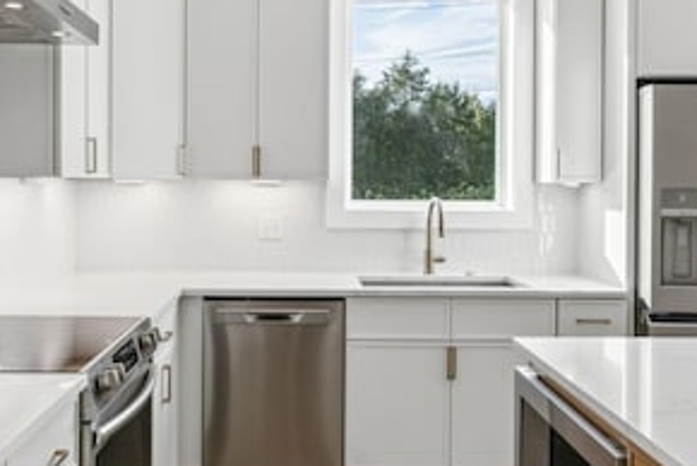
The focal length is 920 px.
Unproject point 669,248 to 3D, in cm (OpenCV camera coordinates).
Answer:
(126, 6, 367)

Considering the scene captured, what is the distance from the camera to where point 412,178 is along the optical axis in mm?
4488

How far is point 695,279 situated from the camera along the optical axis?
3670 millimetres

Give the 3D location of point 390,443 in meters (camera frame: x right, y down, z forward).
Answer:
(0.17, 0.86, 3.82)

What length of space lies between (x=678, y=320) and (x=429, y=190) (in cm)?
133

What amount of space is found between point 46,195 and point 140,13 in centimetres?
87

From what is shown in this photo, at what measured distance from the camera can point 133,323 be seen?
2.77 metres

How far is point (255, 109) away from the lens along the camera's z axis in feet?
13.0

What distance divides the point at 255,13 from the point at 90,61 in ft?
2.81

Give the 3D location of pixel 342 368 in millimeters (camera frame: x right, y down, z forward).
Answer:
(-28, 554, 3790)

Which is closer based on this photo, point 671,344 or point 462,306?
point 671,344

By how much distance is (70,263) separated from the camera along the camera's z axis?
13.8 ft

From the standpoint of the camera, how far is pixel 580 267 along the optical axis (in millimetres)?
4409

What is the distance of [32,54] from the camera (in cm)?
303

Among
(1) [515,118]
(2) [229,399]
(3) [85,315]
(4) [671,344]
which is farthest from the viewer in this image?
(1) [515,118]

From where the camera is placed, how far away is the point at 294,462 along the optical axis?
149 inches

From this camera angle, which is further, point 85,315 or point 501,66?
point 501,66

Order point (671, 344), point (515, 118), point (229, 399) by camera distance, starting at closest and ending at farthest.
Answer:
point (671, 344) → point (229, 399) → point (515, 118)

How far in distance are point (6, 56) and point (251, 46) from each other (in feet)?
3.94

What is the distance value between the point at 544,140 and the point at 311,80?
112cm

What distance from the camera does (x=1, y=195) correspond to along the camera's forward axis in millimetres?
3297

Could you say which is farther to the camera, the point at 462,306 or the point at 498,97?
the point at 498,97

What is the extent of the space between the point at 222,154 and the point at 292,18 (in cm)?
67
